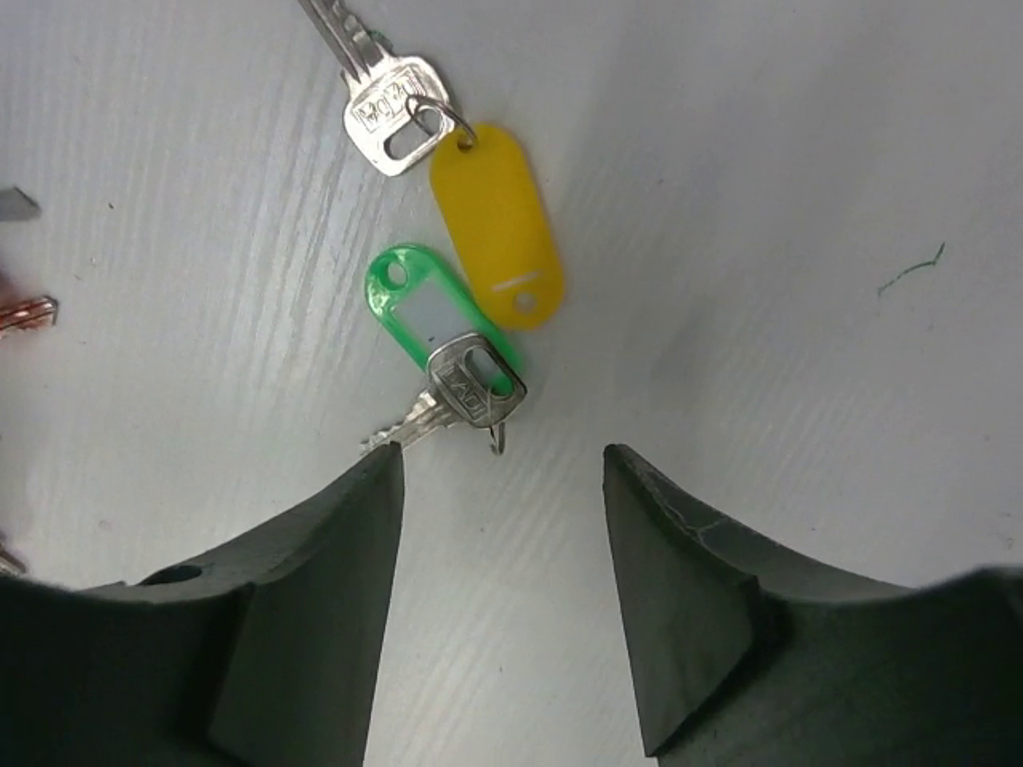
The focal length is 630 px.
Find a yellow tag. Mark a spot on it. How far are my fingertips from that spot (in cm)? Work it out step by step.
Where the fingertips would meet: pixel (503, 456), depth ≈ 14.9 cm
Yellow tag: pixel (485, 190), depth ≈ 14.3 cm
Forward = object depth - fingertip depth = 14.3 - 14.9 = -0.6 cm
Right of the fingertips ≈ -0.4 cm
Down from the fingertips ≈ -6.2 cm
Straight-line distance = √(forward² + right² + down²) = √((-0.6)² + (-0.4)² + (-6.2)²) = 6.2 cm
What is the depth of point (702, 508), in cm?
10.3
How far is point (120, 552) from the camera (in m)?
0.19
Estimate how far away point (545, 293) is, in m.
0.15
